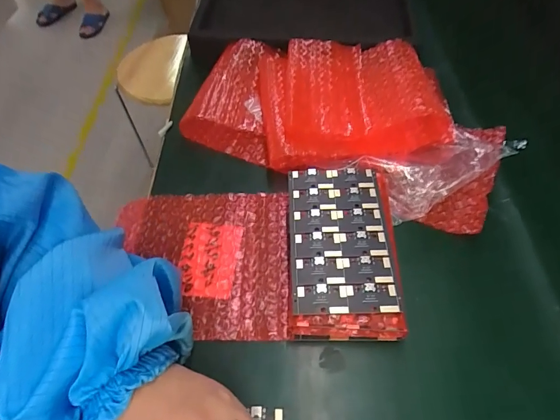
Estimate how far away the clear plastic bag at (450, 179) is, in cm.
35.2
